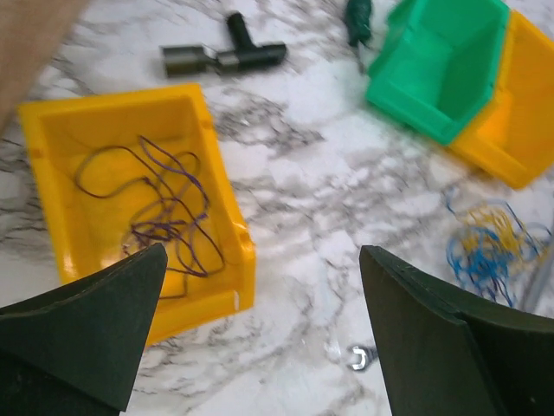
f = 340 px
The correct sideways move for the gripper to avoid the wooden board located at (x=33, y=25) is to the right.
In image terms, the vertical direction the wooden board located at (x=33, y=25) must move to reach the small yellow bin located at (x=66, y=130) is down.
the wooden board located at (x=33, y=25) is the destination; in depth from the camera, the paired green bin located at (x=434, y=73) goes closer
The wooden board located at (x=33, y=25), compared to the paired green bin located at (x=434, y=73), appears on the left side in the image.
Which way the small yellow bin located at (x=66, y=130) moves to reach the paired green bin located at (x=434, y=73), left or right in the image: right.
